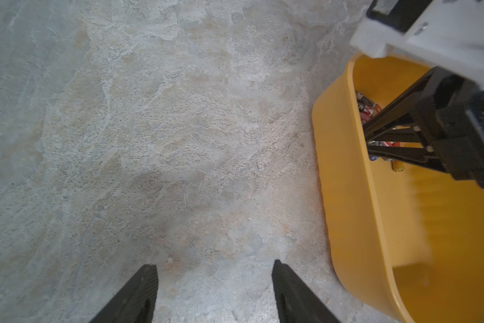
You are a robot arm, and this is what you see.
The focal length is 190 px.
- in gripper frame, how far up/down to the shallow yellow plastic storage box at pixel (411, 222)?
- 77 millimetres down
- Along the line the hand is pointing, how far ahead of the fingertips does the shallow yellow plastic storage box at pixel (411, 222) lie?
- 110 millimetres
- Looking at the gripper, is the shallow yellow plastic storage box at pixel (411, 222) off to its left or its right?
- right
